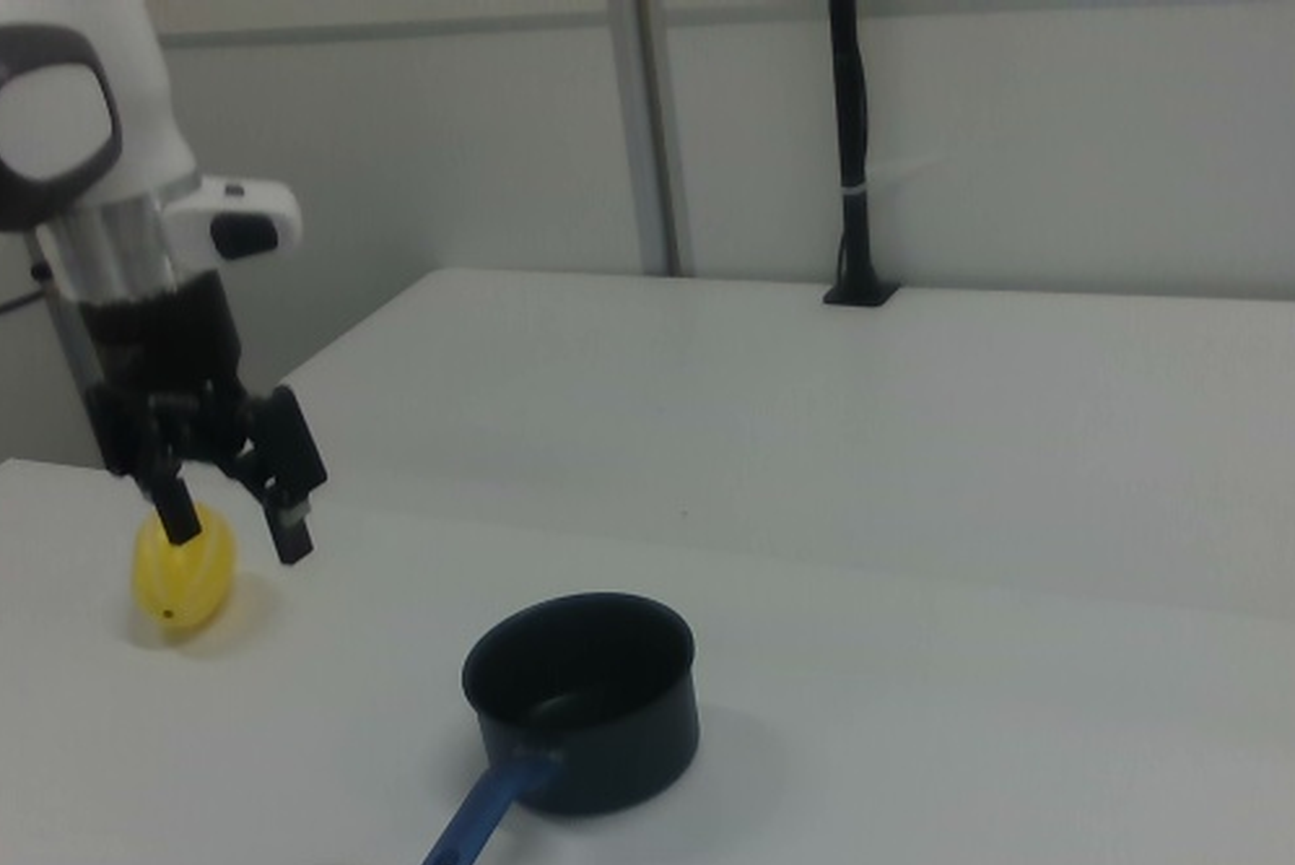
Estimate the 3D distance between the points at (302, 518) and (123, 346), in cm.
13.3
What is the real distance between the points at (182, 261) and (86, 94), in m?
0.101
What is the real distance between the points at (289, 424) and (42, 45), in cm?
22.3
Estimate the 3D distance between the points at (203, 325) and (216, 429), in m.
0.058
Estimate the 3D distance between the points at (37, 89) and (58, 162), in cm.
3.2
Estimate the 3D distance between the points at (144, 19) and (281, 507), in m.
0.256
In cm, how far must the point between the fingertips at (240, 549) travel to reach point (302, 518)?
6.2
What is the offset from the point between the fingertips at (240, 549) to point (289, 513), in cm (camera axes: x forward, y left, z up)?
-4.9, -3.9, 1.8
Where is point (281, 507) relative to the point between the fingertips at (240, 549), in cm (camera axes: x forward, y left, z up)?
-5.3, -3.6, 2.1
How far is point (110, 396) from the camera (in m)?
0.900
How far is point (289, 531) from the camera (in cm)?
88.0
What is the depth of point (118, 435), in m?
0.912
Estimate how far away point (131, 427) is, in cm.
91.9
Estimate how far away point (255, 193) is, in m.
0.820
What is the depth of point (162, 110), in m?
0.789
